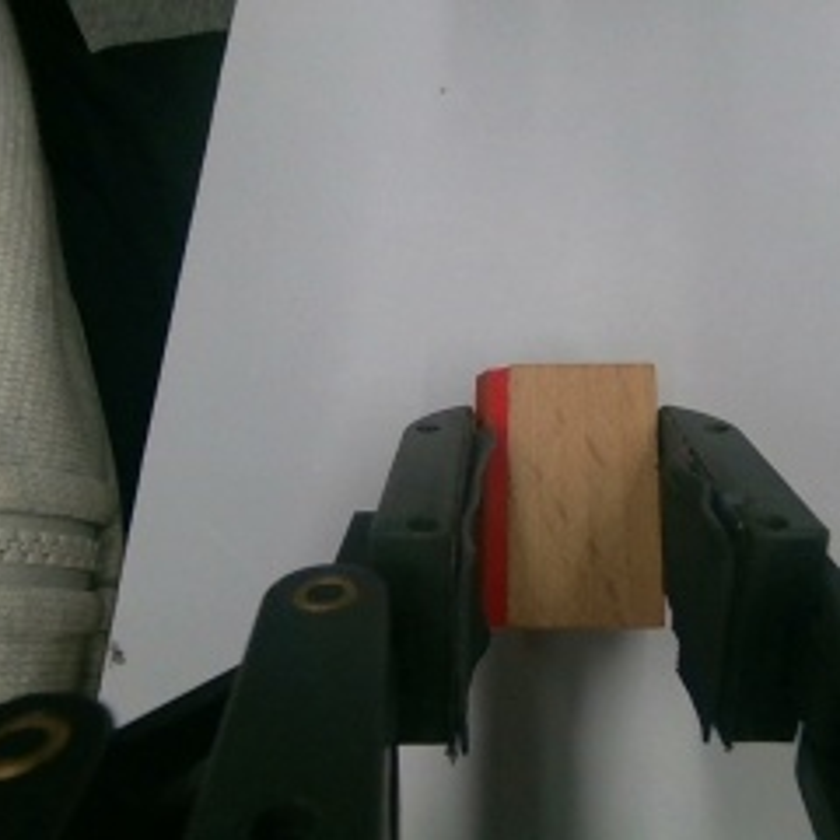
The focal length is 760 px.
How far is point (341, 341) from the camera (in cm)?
13.0
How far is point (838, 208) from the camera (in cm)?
13.4
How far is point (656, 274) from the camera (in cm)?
13.2
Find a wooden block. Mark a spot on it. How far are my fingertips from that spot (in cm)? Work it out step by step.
Where the fingertips would meet: at (562, 464), depth ≈ 11.2 cm
Wooden block: at (572, 568), depth ≈ 8.5 cm
Forward = object depth - fingertip depth = 8.5 - 11.2 = -2.7 cm
Right of the fingertips ≈ -0.1 cm
Down from the fingertips ≈ 1.0 cm
Straight-line distance = sqrt(forward^2 + right^2 + down^2) = sqrt((-2.7)^2 + (-0.1)^2 + 1.0^2) = 2.9 cm
